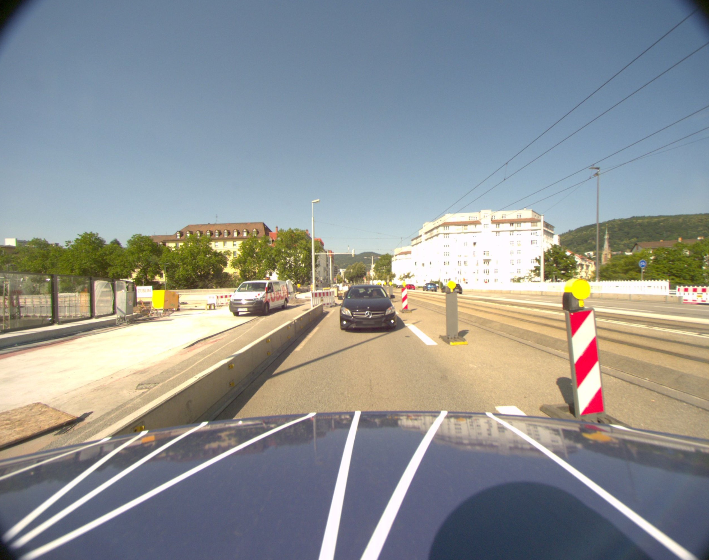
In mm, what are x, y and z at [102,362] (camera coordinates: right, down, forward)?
(-5990, 1959, 6132)

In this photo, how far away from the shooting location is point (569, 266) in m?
55.9

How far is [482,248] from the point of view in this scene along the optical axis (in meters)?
77.4

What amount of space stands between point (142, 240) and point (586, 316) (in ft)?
300

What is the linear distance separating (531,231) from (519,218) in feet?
17.8

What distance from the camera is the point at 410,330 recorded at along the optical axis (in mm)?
8439

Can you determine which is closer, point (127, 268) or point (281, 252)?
point (281, 252)

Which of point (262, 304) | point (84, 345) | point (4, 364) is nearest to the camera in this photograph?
point (4, 364)

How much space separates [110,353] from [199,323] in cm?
534

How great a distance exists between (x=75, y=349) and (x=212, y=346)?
3.70 meters

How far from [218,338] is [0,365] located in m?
4.56

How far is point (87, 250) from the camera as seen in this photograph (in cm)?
6958

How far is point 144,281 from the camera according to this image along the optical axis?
70.4 m

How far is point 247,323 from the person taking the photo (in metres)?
12.1

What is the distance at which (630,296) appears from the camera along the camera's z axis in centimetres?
1815

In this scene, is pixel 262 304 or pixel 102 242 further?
pixel 102 242

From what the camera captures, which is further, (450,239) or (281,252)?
(450,239)

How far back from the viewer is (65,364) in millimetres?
5973

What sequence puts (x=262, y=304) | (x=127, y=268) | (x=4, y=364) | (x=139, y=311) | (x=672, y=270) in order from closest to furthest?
(x=4, y=364) → (x=262, y=304) → (x=139, y=311) → (x=672, y=270) → (x=127, y=268)

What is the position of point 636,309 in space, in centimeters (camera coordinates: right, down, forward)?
(1475, 156, 1308)

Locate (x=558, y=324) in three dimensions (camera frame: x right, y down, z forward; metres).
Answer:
(6.48, 1.42, 7.98)

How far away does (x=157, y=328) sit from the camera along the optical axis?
10.9 m

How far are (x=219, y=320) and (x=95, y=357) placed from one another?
6602mm
